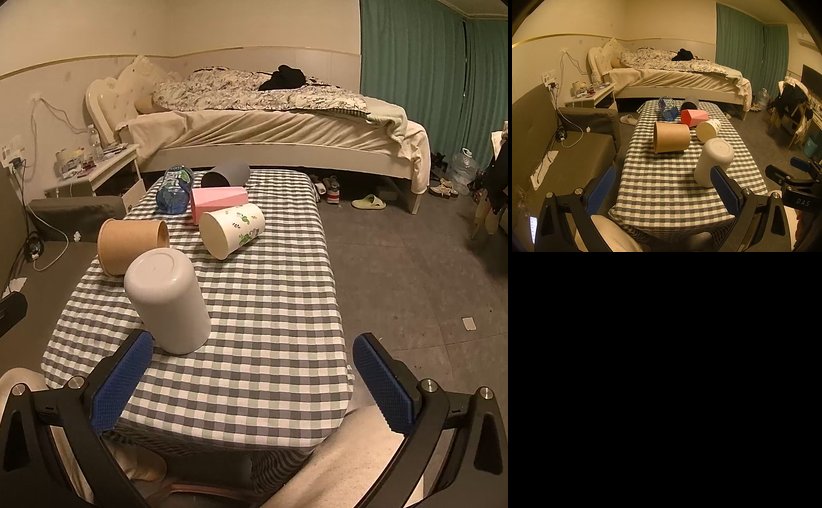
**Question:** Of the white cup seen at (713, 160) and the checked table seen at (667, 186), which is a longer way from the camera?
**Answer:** the checked table

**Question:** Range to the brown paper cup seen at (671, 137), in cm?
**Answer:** 28.8cm

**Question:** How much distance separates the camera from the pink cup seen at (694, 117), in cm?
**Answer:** 39.7cm

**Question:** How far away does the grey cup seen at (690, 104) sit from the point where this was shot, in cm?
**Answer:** 46.4cm

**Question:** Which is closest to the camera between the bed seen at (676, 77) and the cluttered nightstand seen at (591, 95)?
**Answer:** the cluttered nightstand

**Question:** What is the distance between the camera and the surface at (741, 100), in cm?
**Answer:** 129.9cm

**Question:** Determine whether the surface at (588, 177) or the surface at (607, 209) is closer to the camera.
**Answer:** the surface at (588, 177)

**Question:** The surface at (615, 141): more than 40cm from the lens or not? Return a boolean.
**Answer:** true

